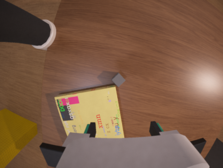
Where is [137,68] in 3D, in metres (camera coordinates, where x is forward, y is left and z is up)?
(0.300, -0.069, 0.041)

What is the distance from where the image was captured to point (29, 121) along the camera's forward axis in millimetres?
1180

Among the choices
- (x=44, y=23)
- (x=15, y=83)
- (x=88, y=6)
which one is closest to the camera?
(x=44, y=23)

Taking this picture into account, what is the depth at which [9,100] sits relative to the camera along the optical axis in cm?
117.4

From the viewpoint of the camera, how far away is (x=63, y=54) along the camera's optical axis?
29.6 centimetres

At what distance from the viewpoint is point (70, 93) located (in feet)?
1.02

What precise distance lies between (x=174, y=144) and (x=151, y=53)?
0.28 meters

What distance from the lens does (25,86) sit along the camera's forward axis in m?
1.14

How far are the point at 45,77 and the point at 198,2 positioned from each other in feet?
1.92

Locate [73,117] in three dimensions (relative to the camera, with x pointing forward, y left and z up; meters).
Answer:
(0.296, 0.106, -0.093)

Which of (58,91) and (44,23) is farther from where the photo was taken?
(58,91)

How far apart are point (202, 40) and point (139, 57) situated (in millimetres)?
245

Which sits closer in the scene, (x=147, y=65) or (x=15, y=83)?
(x=147, y=65)

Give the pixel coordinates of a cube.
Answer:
(118, 79)

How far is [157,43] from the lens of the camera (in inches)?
11.33

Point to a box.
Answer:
[91,110]

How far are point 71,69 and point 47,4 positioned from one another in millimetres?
1296

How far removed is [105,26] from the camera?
0.28 m

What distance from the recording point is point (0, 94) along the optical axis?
1.16m
